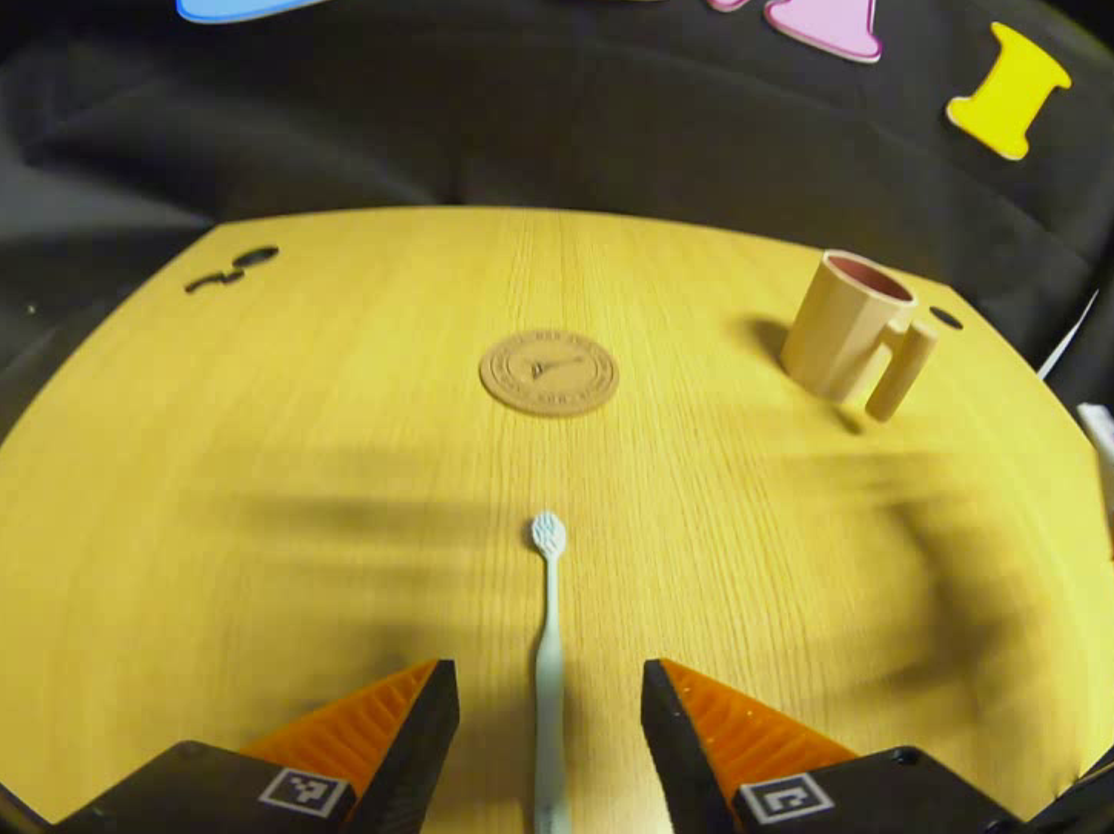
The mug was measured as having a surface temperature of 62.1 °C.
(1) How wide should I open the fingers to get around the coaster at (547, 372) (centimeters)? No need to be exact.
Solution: 9 centimetres
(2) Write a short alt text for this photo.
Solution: A gripper with orange-lined fingers points at a toothbrush on a wooden table, with a round coaster and a mug further back.
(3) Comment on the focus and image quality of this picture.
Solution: The image is somewhat soft, with blurry shadows and a curved wide-angle distortion, but the main objects are still easy to make out.
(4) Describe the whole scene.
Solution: A pale wooden tabletop holds a light-coloured toothbrush, a round brown coaster and a mug with a reddish inside. Dark sheeting hangs behind it with colourful cut-out shapes, including a yellow letter I. The two fingers of a gripper come in from the bottom edge.
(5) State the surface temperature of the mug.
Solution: The mug's surface temperature is 62.1 °C.
